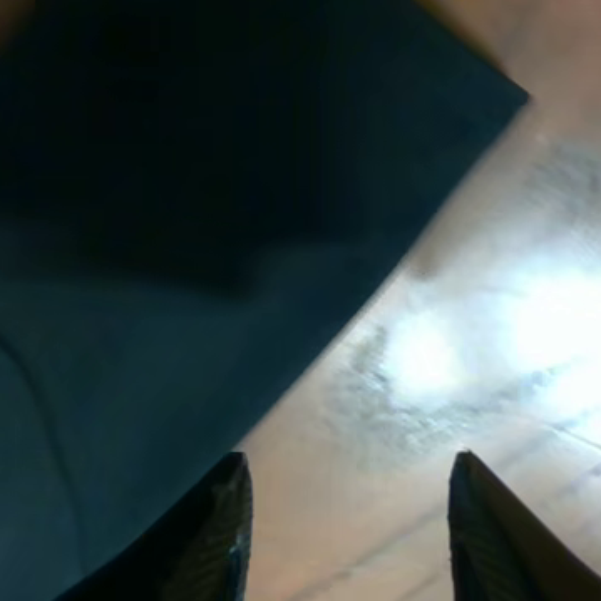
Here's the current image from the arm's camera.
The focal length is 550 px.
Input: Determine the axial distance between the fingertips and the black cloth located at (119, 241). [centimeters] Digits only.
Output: 4.4
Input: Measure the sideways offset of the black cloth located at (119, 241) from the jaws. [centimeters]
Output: left 5.2
